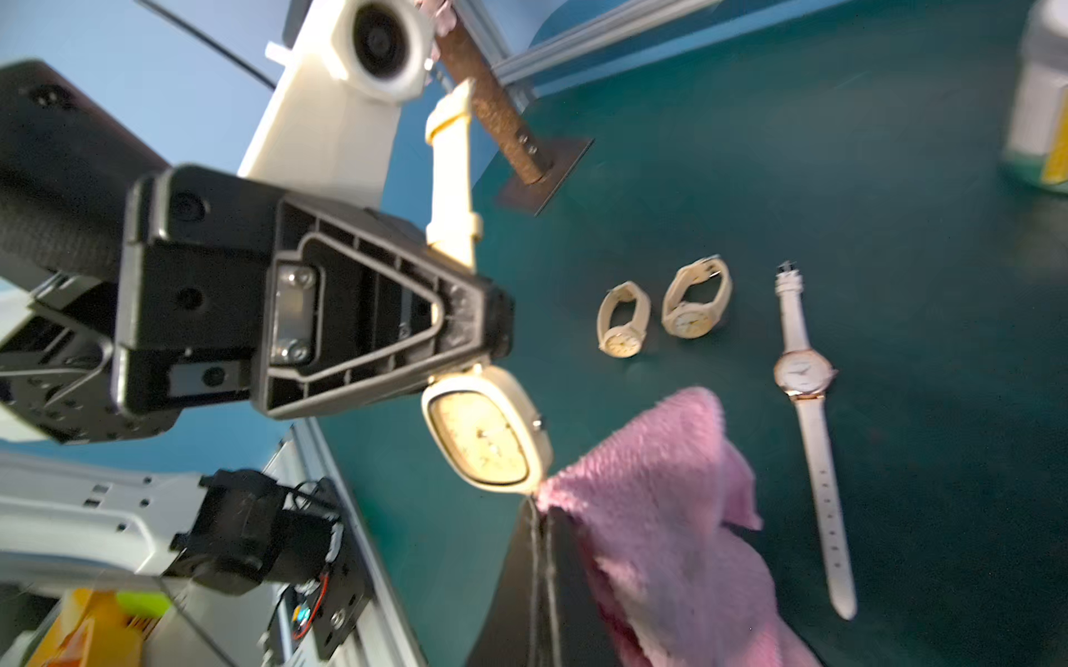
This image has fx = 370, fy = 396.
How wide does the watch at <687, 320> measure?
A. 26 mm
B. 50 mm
B
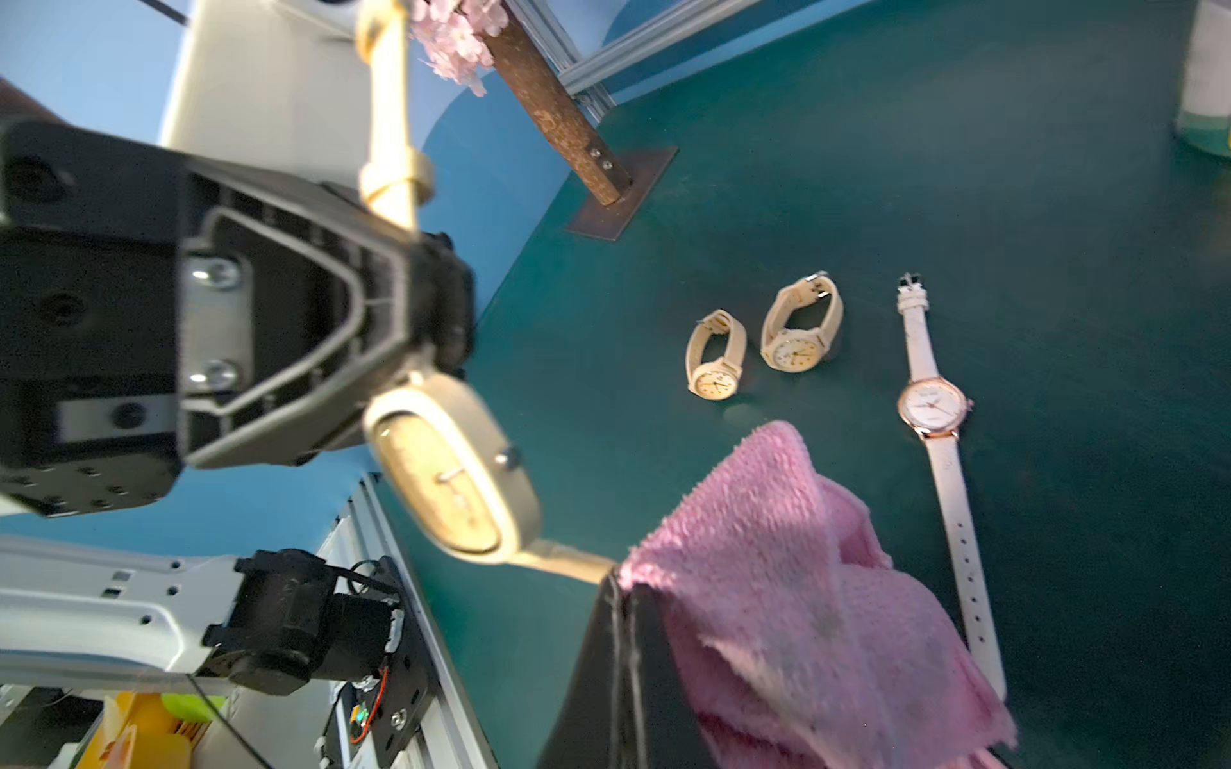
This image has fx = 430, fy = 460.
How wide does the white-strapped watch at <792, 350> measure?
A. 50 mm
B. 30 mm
A
